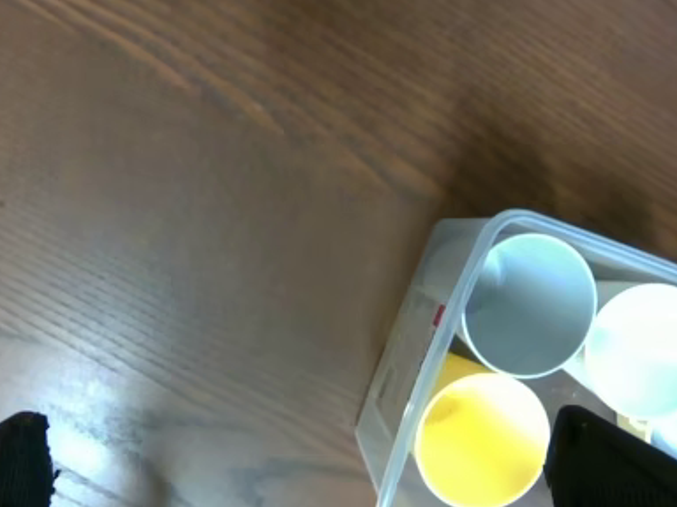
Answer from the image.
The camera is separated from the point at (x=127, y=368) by 0.36 metres.
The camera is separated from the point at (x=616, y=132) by 0.41 metres.
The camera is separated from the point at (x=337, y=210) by 0.37 metres.
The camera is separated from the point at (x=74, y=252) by 0.34 metres.
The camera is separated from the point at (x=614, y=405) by 0.33 metres.
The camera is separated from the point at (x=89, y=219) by 0.34 metres.
